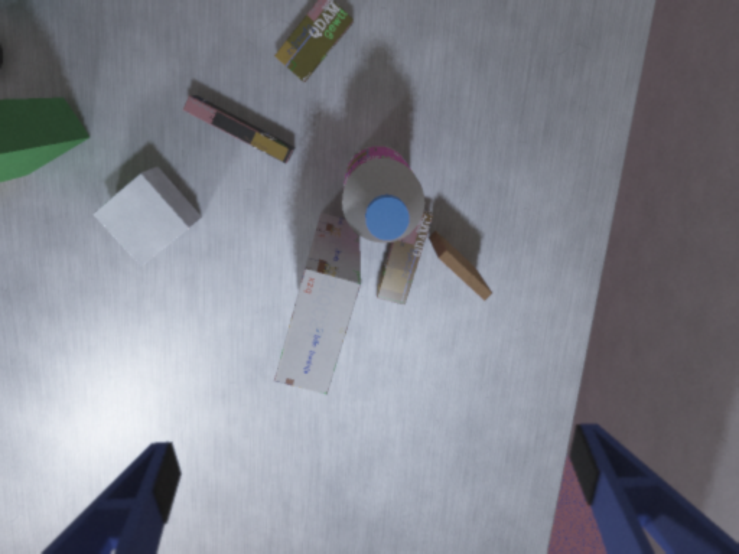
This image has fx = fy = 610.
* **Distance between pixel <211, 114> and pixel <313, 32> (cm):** 12.0
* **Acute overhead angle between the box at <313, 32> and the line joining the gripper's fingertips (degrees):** 46
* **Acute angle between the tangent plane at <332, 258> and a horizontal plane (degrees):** 90
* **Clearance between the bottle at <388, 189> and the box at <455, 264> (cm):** 4.9
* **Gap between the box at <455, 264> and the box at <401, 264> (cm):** 0.6
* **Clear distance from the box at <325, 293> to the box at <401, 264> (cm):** 3.6
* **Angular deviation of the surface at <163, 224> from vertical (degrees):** 90
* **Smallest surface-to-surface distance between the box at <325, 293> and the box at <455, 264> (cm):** 7.3
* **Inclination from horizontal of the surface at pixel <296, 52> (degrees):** 0
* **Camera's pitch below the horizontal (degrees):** 73
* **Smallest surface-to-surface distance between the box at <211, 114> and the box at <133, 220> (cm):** 6.6
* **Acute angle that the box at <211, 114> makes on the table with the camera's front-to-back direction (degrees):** 58
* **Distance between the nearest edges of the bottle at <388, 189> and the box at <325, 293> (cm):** 1.8
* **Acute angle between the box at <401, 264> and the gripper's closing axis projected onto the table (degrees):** 72
